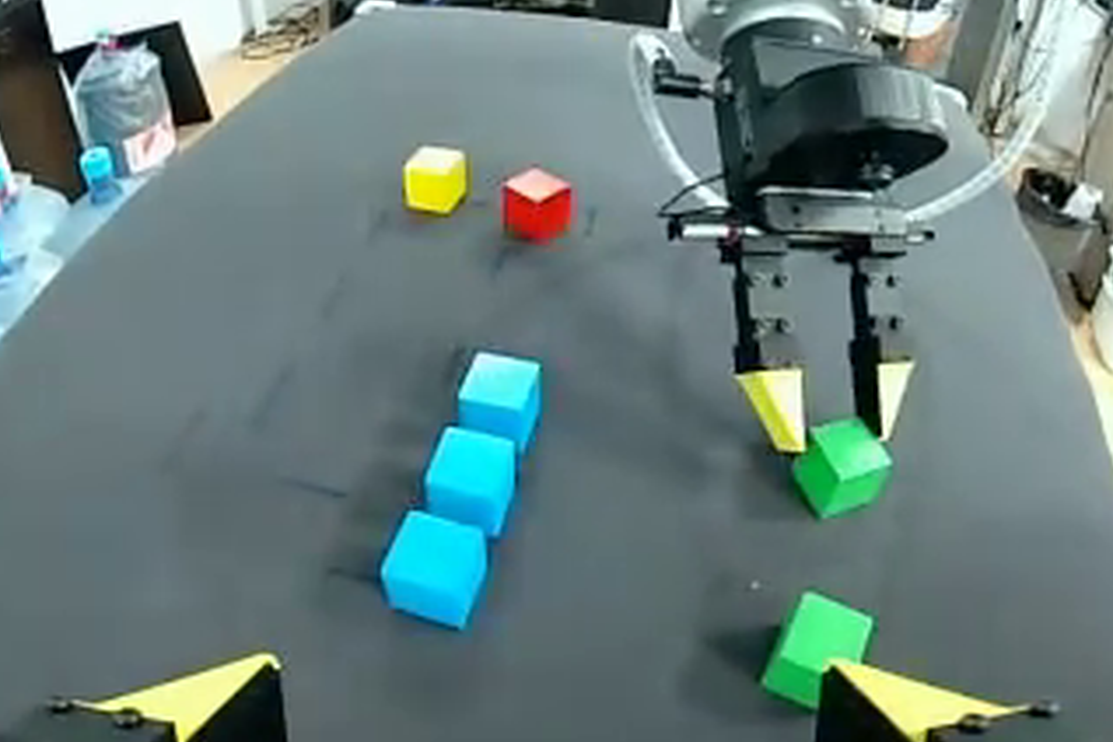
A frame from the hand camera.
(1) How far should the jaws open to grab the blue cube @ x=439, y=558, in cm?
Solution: 3.5 centimeters
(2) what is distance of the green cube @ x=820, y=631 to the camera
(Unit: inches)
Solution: 9.7 inches
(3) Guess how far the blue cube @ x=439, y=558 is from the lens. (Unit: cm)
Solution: 26.4 centimeters
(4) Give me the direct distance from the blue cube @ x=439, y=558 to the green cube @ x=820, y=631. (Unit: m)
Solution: 0.142 meters
